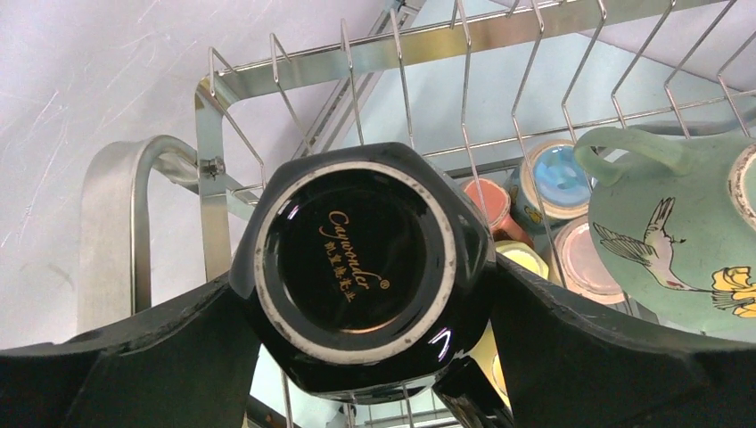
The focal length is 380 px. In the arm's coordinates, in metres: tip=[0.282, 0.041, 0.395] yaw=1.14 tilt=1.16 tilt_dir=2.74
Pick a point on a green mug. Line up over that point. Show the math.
Green mug: at (673, 198)
Spot straight below the gripper: (376, 261)
Error right in the picture ≈ 0.118 m
Error up in the picture ≈ 0.023 m
Picture right, in the arm's axes = (cos(yaw), sin(yaw)) = (cos(1.14), sin(1.14)) = (0.418, 0.909)
Picture up, in the arm's axes = (-sin(yaw), cos(yaw)) = (-0.909, 0.418)
Move = error right · picture right + error up · picture up = 0.118 · (0.418, 0.909) + 0.023 · (-0.909, 0.418) = (0.028, 0.117) m
New position = tip + move = (0.282, 0.041) + (0.028, 0.117) = (0.310, 0.158) m
Distance to move = √(0.028² + 0.117²) = 0.120 m
Lined up before moving (within 0.02 m)? 0.120 ≥ 0.02, so no
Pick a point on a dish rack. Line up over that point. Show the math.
Dish rack: at (353, 62)
Spot straight below the gripper: (376, 261)
Error right in the picture ≈ -0.015 m
Error up in the picture ≈ 0.113 m
Picture right, in the arm's axes = (cos(yaw), sin(yaw)) = (cos(1.14), sin(1.14)) = (0.418, 0.909)
Picture up, in the arm's axes = (-sin(yaw), cos(yaw)) = (-0.909, 0.418)
Move = error right · picture right + error up · picture up = -0.015 · (0.418, 0.909) + 0.113 · (-0.909, 0.418) = (-0.109, 0.034) m
New position = tip + move = (0.282, 0.041) + (-0.109, 0.034) = (0.173, 0.075) m
Distance to move = √((-0.109)² + 0.034²) = 0.114 m
Lined up before moving (within 0.02 m)? 0.114 ≥ 0.02, so no
